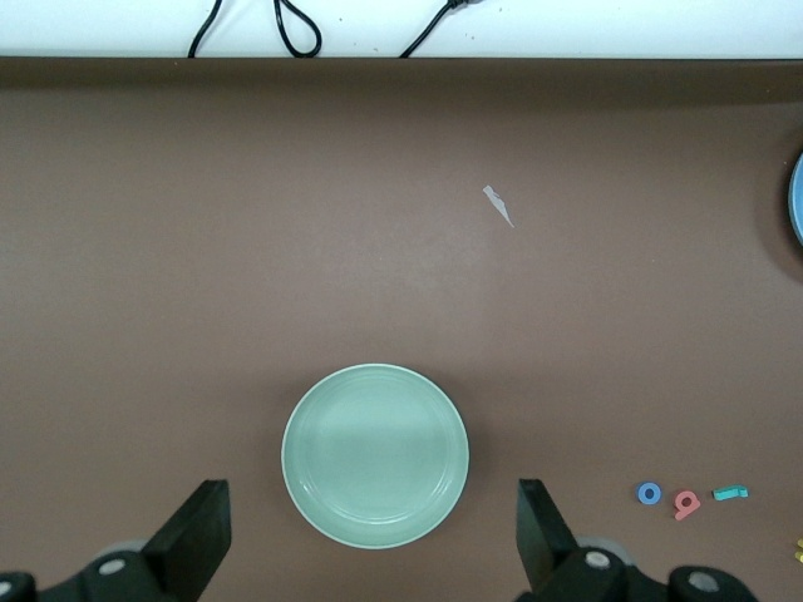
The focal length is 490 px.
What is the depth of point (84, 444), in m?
0.541
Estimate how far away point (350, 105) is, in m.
0.545
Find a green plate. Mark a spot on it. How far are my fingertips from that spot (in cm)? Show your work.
Where the fingertips would meet: at (374, 490), depth ≈ 16.4 cm
Green plate: at (374, 445), depth ≈ 53.8 cm
Forward = object depth − fingertip depth = 53.8 − 16.4 = 37.4 cm
Right of the fingertips ≈ -2.4 cm
Down from the fingertips ≈ 9.2 cm
Total distance = √(forward² + right² + down²) = √(37.4² + (-2.4)² + 9.2²) = 38.6 cm
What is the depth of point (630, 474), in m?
0.541
